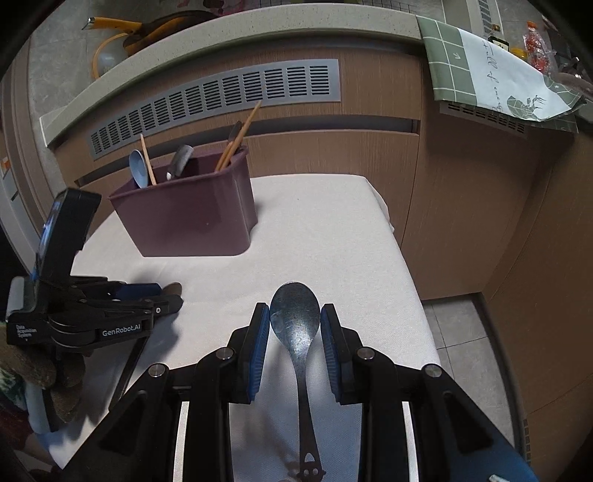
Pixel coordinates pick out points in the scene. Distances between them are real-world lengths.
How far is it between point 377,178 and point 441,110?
19.7 centimetres

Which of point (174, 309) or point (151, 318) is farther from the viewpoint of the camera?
point (174, 309)

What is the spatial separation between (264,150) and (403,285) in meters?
0.328

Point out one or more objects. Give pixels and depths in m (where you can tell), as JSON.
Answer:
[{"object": "grey vent", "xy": [222, 96], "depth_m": 0.320}, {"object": "green checked cloth", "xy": [481, 71]}, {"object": "white cloth-covered table", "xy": [326, 237], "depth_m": 0.273}, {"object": "metal spoon", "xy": [294, 319], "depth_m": 0.124}]

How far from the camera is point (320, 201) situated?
0.336m

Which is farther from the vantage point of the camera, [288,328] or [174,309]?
[174,309]

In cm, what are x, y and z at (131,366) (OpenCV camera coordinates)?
(-15.5, 11.1, 15.6)

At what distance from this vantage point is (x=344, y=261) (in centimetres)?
23.9

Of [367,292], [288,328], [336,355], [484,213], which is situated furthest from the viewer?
[484,213]

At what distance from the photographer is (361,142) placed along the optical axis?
366 millimetres

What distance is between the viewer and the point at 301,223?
29.9cm

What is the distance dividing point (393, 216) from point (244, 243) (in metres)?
0.342

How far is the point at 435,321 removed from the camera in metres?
0.680

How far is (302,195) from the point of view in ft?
1.161

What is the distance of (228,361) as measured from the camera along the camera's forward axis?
74 millimetres

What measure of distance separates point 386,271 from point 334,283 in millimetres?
57

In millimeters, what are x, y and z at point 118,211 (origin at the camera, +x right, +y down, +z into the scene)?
(-229, -51, 229)

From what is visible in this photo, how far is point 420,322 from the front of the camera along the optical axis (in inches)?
6.79
